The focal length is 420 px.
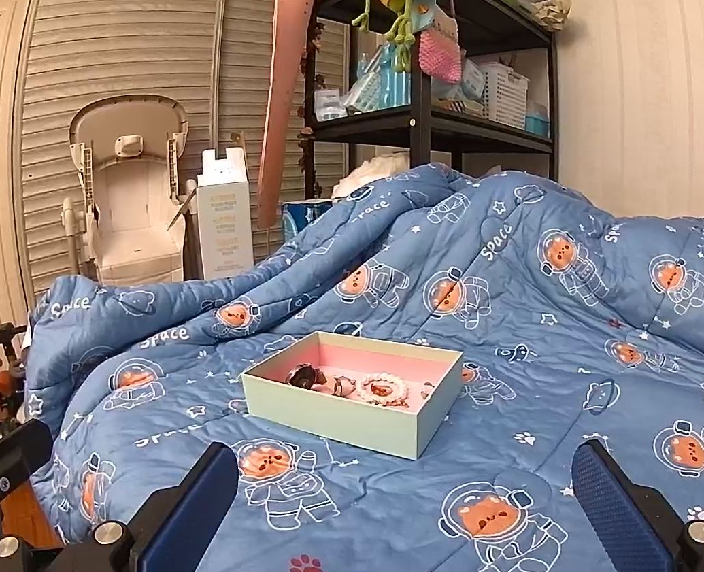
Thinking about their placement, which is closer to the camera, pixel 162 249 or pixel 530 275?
pixel 530 275

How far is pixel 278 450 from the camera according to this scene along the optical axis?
1.170ft

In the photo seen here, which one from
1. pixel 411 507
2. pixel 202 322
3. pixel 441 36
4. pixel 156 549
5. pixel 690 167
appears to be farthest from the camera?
pixel 690 167

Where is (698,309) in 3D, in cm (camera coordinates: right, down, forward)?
(49.7, 2.3, 45.3)

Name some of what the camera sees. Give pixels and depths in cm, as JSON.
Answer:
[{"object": "blue astronaut-print quilt", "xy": [608, 360], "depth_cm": 49.1}]

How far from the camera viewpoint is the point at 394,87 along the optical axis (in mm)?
1014

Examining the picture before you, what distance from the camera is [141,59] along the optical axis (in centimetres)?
137.8

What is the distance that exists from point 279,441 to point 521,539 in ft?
0.764

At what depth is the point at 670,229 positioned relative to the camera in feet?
1.830

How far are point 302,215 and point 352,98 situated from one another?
1.627 ft

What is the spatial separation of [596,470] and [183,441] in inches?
14.81

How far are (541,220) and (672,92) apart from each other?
1.016m

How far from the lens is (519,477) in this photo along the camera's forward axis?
0.308m

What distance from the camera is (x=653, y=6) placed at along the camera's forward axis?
938 mm

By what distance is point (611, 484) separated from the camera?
0.249 feet

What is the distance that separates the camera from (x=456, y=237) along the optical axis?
2.071 ft

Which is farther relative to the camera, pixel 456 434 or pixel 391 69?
pixel 391 69

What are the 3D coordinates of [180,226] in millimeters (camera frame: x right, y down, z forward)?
(-633, -224, 1443)
